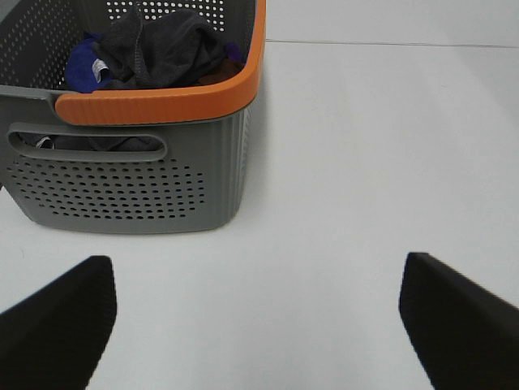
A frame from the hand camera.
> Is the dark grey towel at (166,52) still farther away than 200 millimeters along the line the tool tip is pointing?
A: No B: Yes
B
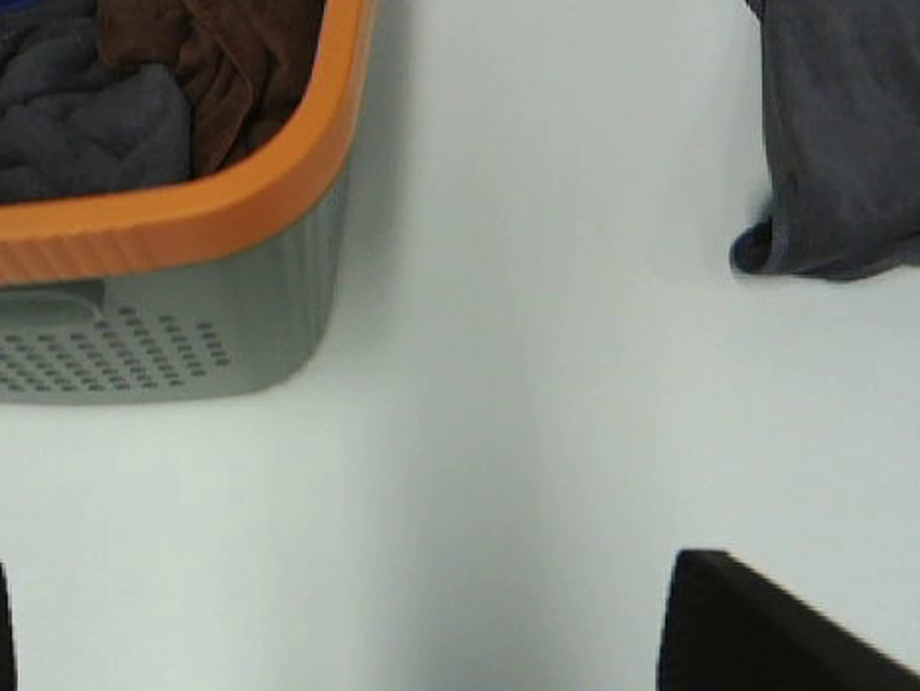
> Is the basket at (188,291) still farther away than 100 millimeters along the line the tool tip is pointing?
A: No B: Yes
B
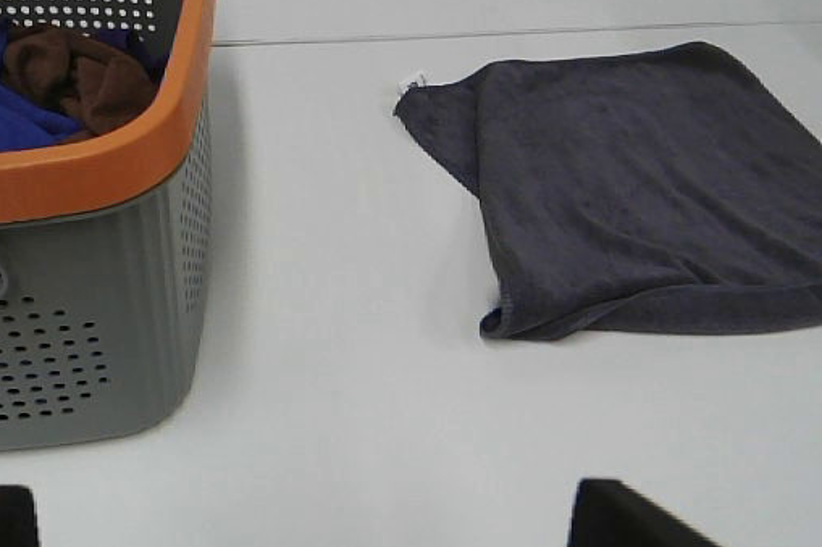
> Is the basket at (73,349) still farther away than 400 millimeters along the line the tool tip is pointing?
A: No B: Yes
A
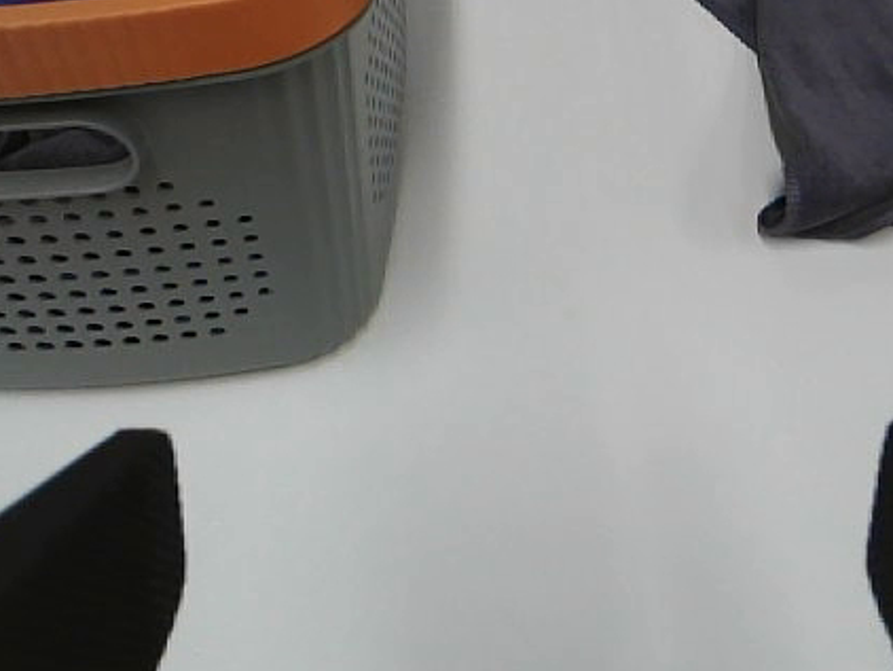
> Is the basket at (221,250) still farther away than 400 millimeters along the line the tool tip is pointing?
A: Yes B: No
B
